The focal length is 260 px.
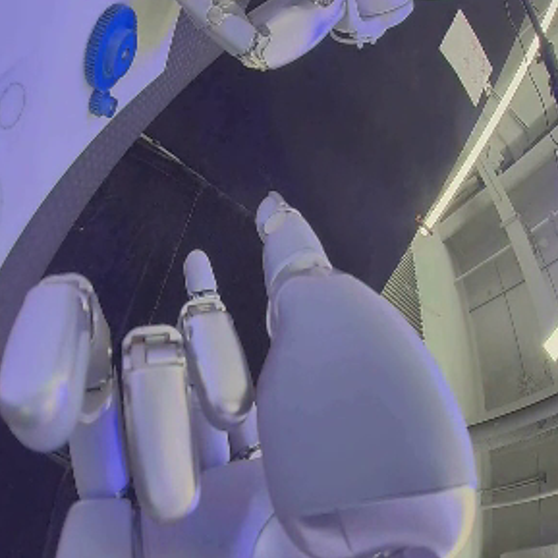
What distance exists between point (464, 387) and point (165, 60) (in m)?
2.671

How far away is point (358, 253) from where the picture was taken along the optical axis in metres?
1.200

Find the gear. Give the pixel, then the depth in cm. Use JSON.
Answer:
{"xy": [112, 39], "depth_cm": 14.5}

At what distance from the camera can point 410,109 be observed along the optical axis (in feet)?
3.008

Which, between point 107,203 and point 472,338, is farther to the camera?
point 472,338

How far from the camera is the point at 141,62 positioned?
9.14 inches

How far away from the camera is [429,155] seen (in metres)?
1.000

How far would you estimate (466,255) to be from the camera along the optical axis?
2830 millimetres

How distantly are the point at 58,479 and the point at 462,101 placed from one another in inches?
71.83

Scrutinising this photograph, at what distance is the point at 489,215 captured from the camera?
2530 millimetres

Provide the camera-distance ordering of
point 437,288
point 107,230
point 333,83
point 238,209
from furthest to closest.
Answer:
1. point 437,288
2. point 238,209
3. point 333,83
4. point 107,230

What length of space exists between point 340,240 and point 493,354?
2.350m

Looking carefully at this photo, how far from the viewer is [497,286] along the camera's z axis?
92.68 inches

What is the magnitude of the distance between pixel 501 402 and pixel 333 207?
2382 millimetres

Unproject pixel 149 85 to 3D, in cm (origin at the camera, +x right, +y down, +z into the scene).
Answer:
(-16.9, -20.8, 28.8)

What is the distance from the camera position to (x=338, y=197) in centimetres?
108.0

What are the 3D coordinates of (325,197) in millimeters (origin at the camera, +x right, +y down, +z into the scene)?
(196, -277, 1081)
